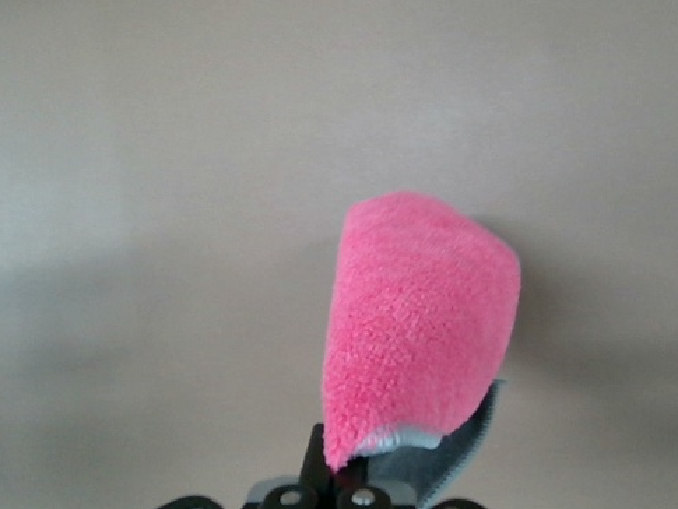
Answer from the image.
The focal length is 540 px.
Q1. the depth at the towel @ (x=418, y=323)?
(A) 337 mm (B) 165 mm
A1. B

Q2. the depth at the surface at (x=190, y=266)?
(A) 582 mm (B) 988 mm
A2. A

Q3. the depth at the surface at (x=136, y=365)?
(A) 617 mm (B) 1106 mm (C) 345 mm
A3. A

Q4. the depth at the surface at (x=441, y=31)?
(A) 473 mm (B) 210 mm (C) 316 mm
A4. A

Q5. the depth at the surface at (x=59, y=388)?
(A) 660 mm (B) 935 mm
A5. A

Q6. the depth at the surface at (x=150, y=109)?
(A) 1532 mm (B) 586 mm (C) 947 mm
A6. B

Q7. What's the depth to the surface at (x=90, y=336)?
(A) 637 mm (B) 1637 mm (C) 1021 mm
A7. A

